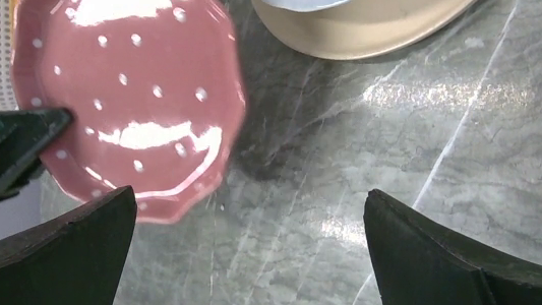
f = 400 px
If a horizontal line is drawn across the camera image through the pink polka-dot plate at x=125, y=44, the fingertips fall below it.
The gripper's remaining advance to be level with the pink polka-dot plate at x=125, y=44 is 14.7 cm.
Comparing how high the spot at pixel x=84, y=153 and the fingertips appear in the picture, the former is higher.
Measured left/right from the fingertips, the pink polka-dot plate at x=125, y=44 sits 8.8 cm to the left.
